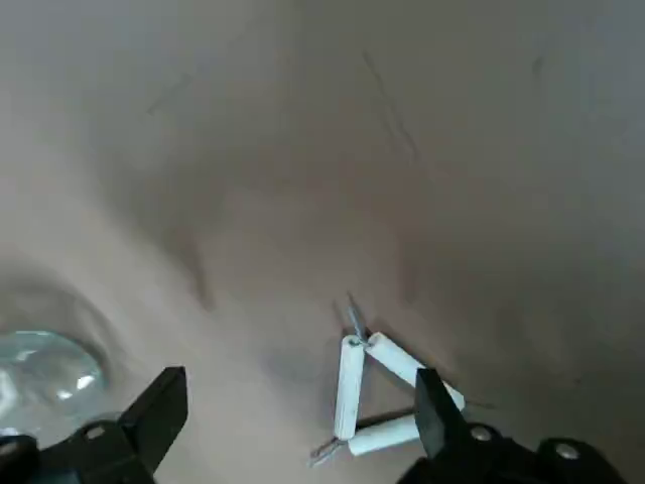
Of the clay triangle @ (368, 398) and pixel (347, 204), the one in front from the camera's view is pixel (347, 204).
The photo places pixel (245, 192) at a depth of 6.3 in.
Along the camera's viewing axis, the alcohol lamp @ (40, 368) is 7.5 in out.
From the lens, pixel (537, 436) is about 7.9 in away.
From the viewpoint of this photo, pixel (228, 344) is 7.3 in away.
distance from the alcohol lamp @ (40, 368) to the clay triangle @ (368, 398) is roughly 6.4 in
